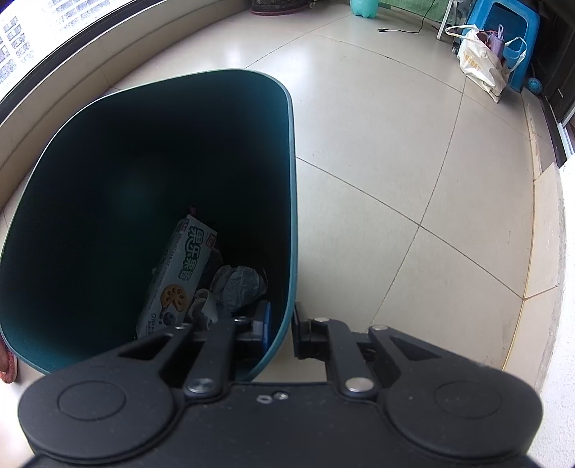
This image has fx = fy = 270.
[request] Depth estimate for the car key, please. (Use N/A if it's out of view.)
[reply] N/A
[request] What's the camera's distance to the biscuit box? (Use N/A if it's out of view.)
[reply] 28.8 centimetres
